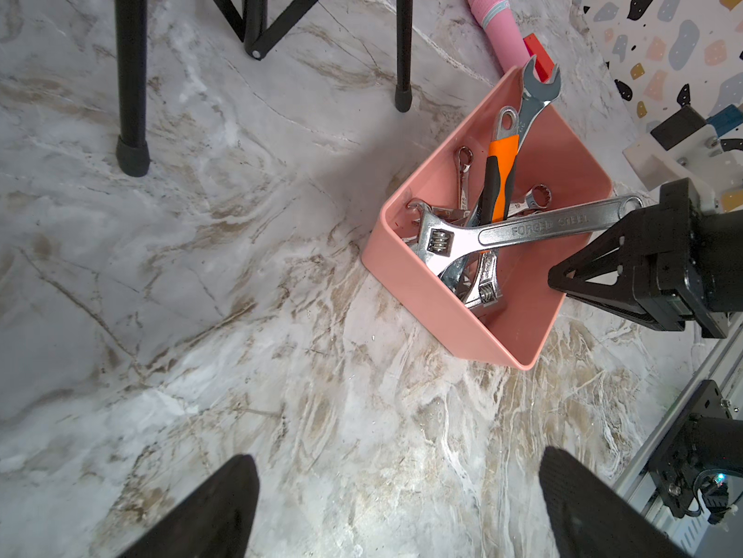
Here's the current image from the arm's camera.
Is the storage box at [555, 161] further left than the gripper is? (Y/N)
N
Using the camera on my hand, how far up or down is the orange-and-black grip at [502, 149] from where I point?
up: 0.067m
To get the tool pointing straight at the large silver wrench at [443, 242], which way do I go and by how much?
right: 0.037m, then up: 0.001m
how far ahead of the gripper tips is the orange-and-black grip along its axis
around 0.235m
quick check: the orange-and-black grip left or right of the tool tip
right
How much further along its pointing direction must the tool tip go to reach the level of the large silver wrench at [443, 242]?
around 0.195m
